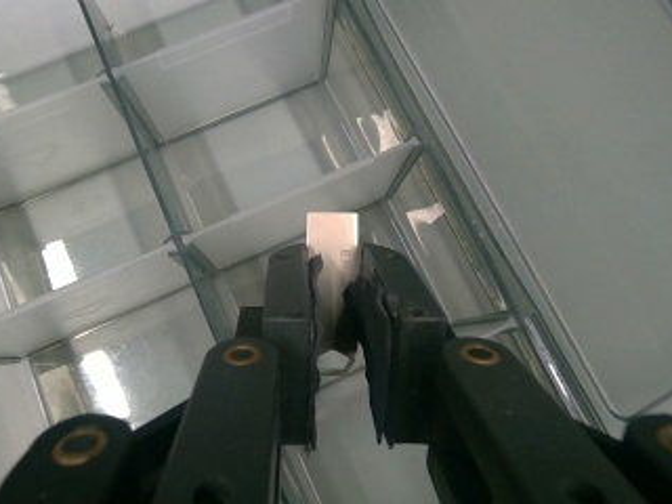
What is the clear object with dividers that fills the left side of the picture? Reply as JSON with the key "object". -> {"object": "compartment organizer box"}
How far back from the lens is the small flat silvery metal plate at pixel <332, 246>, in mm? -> 103
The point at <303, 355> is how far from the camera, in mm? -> 71
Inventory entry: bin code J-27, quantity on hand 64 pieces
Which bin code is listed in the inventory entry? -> Bin code J-27
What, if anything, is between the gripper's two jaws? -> A small, pale, flat-faced piece with a slightly shiny look is between the jaws.
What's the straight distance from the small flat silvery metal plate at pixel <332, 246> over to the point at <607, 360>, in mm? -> 103
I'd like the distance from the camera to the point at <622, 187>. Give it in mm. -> 162
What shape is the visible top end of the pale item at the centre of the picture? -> It is rectangular, with straight edges and square corners.
